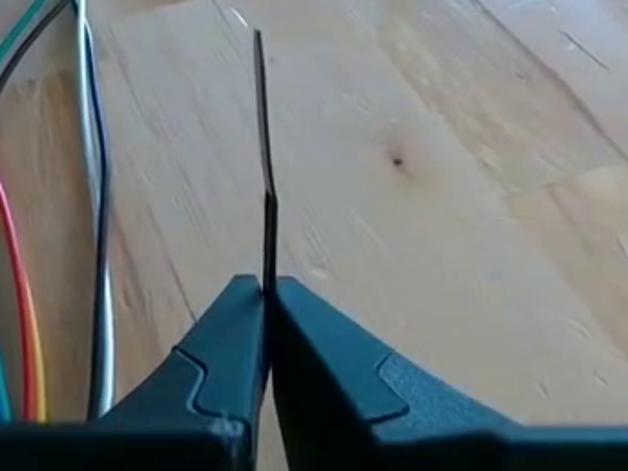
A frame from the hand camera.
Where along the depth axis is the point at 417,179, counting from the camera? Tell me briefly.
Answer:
Its depth is about 17.7 centimeters.
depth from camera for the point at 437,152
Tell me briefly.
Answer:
About 18.3 centimeters.
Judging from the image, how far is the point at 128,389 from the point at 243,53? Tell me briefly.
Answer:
roughly 11.7 centimeters
